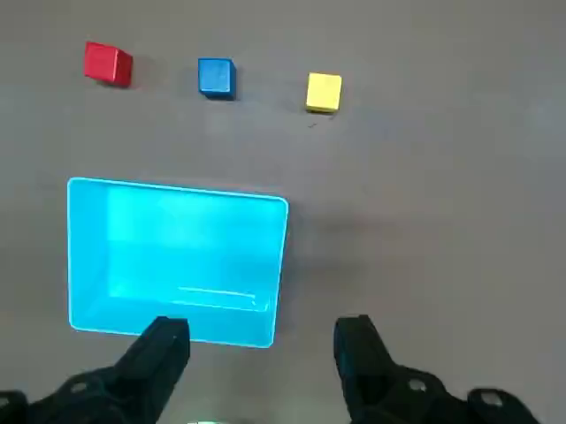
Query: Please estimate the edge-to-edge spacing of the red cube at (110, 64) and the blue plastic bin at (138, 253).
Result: 14 centimetres
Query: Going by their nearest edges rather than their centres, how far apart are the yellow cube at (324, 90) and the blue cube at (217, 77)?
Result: 11 centimetres
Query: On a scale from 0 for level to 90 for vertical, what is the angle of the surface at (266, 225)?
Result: 1°
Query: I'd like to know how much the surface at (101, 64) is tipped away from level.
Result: 1°
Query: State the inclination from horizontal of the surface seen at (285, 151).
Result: 0°
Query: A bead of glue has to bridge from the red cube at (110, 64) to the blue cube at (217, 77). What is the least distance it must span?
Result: 11 centimetres
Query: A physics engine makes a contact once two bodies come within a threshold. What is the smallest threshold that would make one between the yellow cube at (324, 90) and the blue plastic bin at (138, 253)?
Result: 15 centimetres
